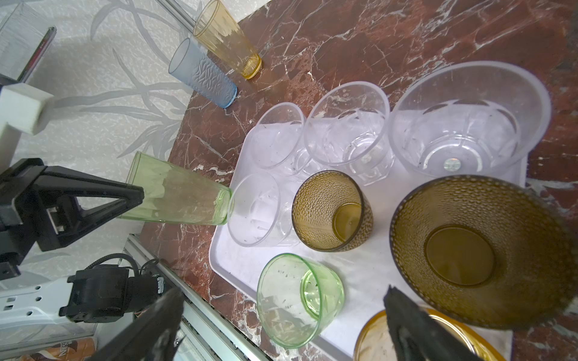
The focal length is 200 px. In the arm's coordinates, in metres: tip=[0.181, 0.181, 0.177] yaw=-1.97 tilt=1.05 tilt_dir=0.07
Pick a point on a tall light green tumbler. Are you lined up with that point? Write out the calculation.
Tall light green tumbler: pixel (183, 197)
Going straight down, the gripper lands at: (376, 286)
Offset right in the image ~ -0.199 m
Offset up in the image ~ 0.103 m
Image right, in the arm's axes = (cos(yaw), sin(yaw)) = (cos(-1.97), sin(-1.97)) = (-0.389, -0.921)
Image up, in the arm's axes = (-sin(yaw), cos(yaw)) = (0.921, -0.389)
Move = offset right * image right + offset up * image up = -0.199 * (-0.389, -0.921) + 0.103 * (0.921, -0.389) = (0.172, 0.143) m
Target = tip + move = (0.181, 0.181) + (0.172, 0.143) = (0.353, 0.324) m
Length of the move = sqrt(0.172**2 + 0.143**2) = 0.224 m
Lined up (within 0.02 m)? 0.224 >= 0.02, so no
